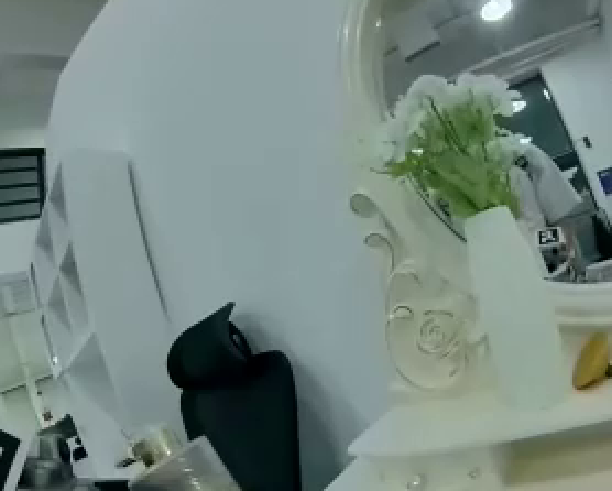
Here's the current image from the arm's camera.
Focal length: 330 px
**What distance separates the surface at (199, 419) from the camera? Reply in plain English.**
Along the camera's viewing axis, the surface at (199, 419) is 83.9 centimetres out.

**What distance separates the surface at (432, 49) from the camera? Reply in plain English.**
Along the camera's viewing axis, the surface at (432, 49) is 47.2 centimetres out.

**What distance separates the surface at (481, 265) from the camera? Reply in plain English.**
Along the camera's viewing axis, the surface at (481, 265) is 29.1 centimetres out.

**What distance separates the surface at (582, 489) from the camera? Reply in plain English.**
Along the camera's viewing axis, the surface at (582, 489) is 18.8 centimetres out.

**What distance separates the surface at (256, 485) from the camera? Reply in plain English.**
Along the camera's viewing axis, the surface at (256, 485) is 61.3 centimetres out.

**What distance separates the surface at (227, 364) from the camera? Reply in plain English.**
Along the camera's viewing axis, the surface at (227, 364) is 72.6 centimetres out.

